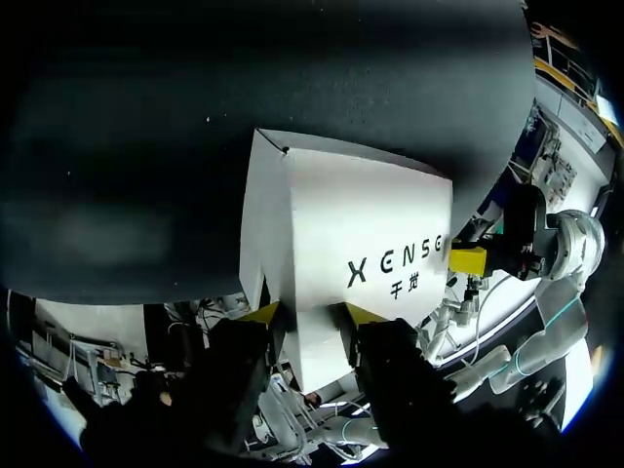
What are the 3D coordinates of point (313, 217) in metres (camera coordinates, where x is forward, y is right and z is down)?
(0.088, 0.000, -0.005)

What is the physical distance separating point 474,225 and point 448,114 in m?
1.152

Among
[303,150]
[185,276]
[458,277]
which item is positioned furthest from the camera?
[458,277]

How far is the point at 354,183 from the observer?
9.9cm

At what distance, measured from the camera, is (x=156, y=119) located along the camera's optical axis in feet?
0.235

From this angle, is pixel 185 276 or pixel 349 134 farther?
pixel 185 276

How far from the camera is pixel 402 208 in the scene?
12.5 cm

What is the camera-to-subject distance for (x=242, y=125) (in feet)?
0.330

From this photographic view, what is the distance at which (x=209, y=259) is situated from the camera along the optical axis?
0.523ft

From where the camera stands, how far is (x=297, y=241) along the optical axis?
85mm

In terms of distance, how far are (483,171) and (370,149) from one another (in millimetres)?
388

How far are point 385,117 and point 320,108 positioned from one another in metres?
0.059

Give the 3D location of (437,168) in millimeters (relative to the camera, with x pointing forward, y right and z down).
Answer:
(225, 161, -79)

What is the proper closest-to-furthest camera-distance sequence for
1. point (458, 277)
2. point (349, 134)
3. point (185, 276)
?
1. point (349, 134)
2. point (185, 276)
3. point (458, 277)

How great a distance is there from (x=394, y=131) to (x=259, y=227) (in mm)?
135

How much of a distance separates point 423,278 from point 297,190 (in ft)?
0.472

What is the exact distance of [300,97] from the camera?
10.3cm

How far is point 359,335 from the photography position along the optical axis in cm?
7.3

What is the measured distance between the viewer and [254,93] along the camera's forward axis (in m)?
0.090

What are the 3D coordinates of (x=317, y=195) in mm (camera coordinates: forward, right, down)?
(88, 2, -15)

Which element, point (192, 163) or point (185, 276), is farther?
point (185, 276)

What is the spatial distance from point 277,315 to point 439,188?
0.560 ft

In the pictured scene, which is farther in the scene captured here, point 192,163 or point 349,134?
point 349,134
